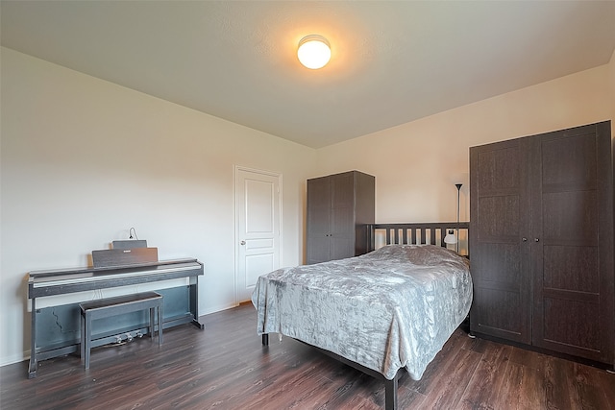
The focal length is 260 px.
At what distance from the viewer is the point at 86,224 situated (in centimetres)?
270

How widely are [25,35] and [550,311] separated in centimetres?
512

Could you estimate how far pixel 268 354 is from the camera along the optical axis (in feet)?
7.94

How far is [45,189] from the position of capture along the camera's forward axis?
98.3 inches

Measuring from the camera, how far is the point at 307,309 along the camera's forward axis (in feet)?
7.02

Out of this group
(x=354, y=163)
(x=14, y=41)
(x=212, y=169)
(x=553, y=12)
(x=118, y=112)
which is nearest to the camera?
(x=553, y=12)

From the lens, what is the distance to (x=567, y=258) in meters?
2.28

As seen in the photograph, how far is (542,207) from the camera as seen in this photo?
2.39 m

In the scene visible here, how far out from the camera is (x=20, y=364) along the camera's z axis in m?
2.26

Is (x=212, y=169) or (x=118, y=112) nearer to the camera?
(x=118, y=112)

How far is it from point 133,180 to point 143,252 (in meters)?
0.85

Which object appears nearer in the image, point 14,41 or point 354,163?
point 14,41

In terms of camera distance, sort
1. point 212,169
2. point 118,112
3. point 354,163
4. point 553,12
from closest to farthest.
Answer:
point 553,12
point 118,112
point 212,169
point 354,163

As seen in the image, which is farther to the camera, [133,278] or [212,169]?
[212,169]

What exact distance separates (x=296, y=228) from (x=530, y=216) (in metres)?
3.38

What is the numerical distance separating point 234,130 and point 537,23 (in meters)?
3.52

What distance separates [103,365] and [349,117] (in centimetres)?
388

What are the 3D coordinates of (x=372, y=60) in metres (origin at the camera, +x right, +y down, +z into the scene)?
(0.61, -1.35, 2.44)

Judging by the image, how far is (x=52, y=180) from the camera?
2533 mm

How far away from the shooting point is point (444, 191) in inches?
140

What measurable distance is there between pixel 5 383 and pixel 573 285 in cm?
465

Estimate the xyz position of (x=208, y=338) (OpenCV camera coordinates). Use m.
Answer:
(-1.07, 1.43, 2.79)

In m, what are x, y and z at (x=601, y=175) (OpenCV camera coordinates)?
(2.42, -0.25, 2.14)
